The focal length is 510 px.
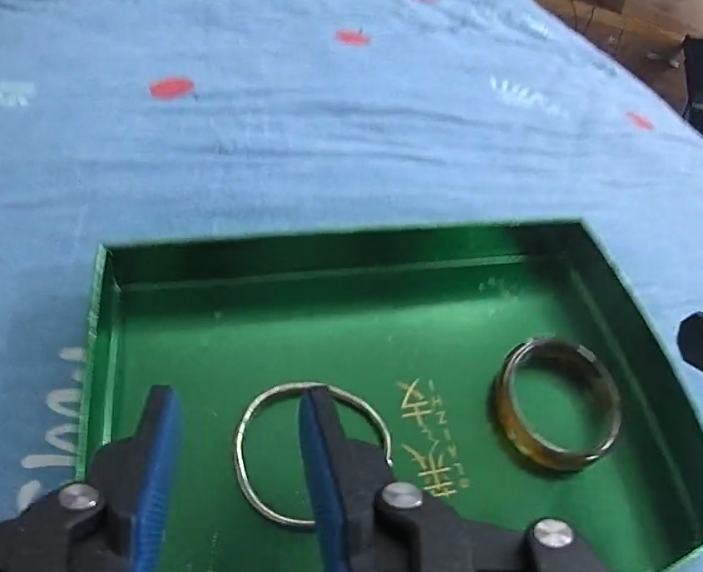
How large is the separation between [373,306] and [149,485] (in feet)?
0.68

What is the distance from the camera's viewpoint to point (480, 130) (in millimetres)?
453

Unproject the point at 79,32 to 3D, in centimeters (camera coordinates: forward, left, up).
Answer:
(51.6, 32.7, 32.1)

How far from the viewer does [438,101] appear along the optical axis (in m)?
0.48

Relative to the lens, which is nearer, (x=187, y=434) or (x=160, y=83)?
(x=187, y=434)

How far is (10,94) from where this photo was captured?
39.5 cm

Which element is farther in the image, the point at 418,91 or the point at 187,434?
the point at 418,91

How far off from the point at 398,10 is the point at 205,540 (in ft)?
2.38

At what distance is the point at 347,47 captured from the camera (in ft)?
1.79

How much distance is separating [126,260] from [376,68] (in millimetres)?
374

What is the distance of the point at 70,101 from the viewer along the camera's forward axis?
1.285 feet

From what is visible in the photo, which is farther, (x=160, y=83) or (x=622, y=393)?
(x=160, y=83)

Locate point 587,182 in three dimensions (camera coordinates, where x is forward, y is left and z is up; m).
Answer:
(0.424, -0.219, 0.089)

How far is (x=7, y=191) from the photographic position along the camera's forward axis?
301 millimetres

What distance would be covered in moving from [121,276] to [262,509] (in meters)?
0.14

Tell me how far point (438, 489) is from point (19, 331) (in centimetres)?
22.5

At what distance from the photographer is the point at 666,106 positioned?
2.153 ft

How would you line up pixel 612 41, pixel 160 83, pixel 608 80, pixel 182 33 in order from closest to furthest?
pixel 160 83 → pixel 182 33 → pixel 608 80 → pixel 612 41

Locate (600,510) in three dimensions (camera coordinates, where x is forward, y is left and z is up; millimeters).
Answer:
(218, -130, -110)

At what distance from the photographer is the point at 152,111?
39.3cm

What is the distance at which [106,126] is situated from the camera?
368 millimetres

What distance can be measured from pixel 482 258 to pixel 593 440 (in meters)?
0.13

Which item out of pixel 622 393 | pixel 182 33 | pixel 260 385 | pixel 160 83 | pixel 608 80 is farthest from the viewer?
pixel 608 80
